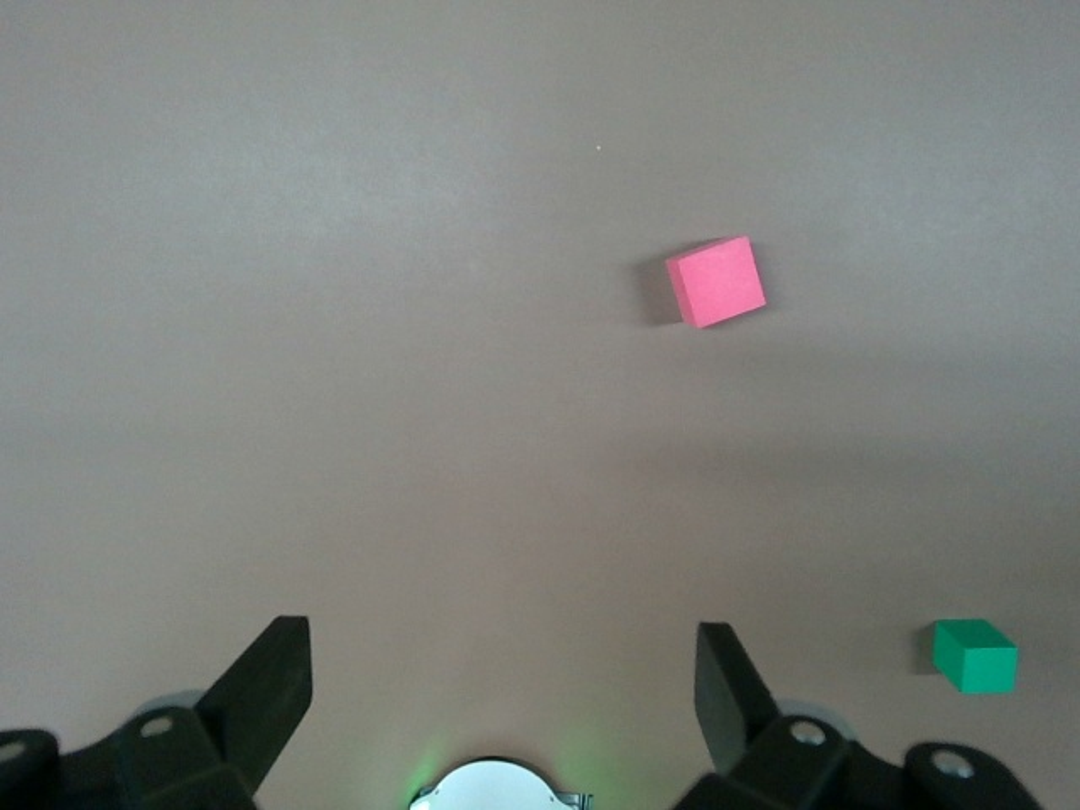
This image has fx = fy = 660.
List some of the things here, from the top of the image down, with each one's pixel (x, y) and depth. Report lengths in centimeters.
pink cube: [719, 280], 53.3 cm
green cube: [974, 655], 61.4 cm

